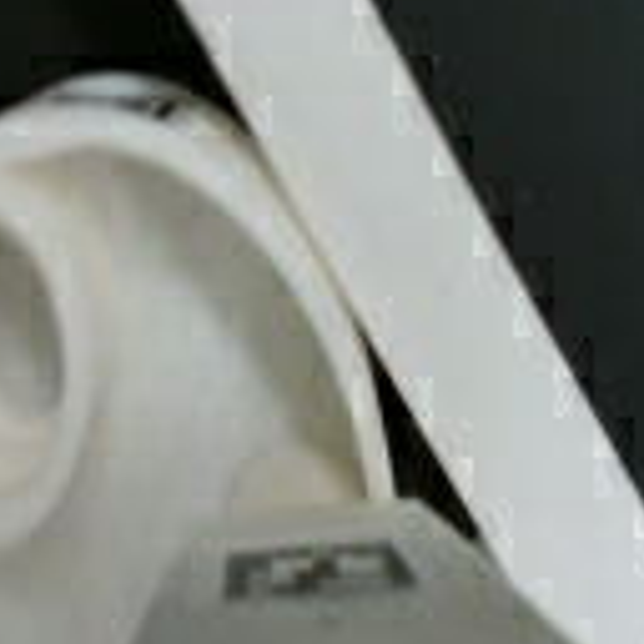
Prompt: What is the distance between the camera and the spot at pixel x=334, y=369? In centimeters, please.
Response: 12.7 cm

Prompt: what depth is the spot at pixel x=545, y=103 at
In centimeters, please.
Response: 15.1 cm

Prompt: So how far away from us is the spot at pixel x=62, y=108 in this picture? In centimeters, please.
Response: 11.7 cm

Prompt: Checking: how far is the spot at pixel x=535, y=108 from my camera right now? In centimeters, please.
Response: 15.1 cm

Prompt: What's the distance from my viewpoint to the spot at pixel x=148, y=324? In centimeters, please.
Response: 14.2 cm

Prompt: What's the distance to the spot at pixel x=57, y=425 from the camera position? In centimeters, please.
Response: 14.0 cm

